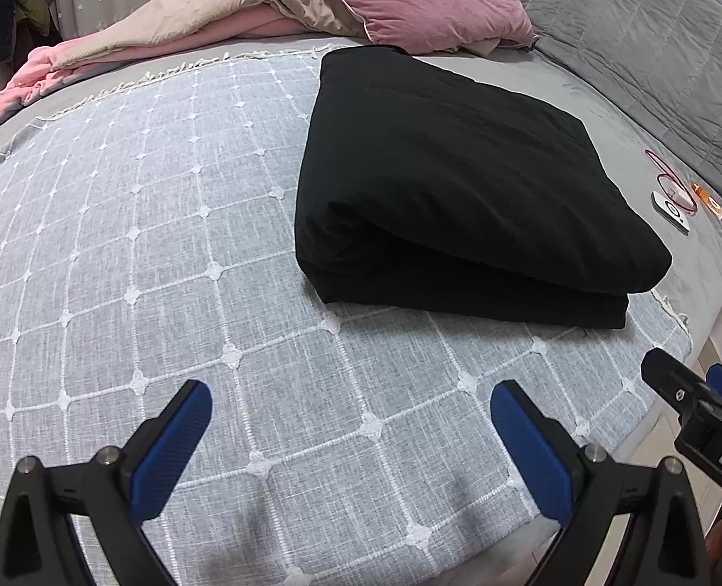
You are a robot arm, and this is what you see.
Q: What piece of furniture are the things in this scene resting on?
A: They are resting on a grey bed.
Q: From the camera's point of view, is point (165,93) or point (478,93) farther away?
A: Point (165,93).
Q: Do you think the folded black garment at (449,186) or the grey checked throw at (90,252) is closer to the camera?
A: The folded black garment.
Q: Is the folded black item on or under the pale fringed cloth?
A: On
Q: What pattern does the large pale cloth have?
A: It has a grid of white stitched lines with small white diamond shapes where they cross.
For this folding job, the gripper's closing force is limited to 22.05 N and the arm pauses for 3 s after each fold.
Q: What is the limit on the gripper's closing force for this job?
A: The gripper's closing force is limited to 22.05 N.
